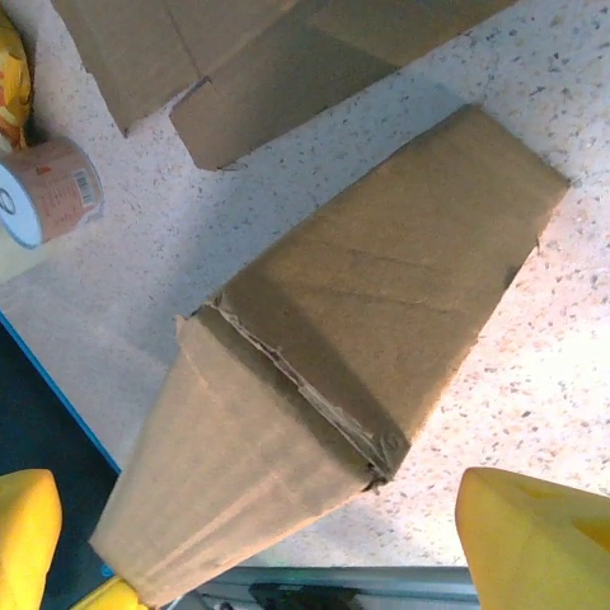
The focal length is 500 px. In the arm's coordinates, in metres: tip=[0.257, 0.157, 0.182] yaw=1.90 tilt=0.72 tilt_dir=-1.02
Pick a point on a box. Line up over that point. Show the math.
Box: at (350, 343)
Spot straight below the gripper: (379, 368)
Gap right in the image ≈ -0.009 m
Gap up in the image ≈ 0.003 m
Image right, in the arm's axes = (cos(yaw), sin(yaw)) = (cos(1.90), sin(1.90)) = (-0.323, 0.946)
Image up, in the arm's axes = (-sin(yaw), cos(yaw)) = (-0.946, -0.323)
Move = gap right * image right + gap up * image up = -0.009 * (-0.323, 0.946) + 0.003 * (-0.946, -0.323) = (0.000, -0.009) m
New position = tip + move = (0.257, 0.157) + (0.000, -0.009) = (0.257, 0.148) m
Distance to move = sqrt(0.000^2 + (-0.009)^2) = 0.009 m
Lined up to begin with (within 0.02 m)? 0.009 < 0.02, so yes
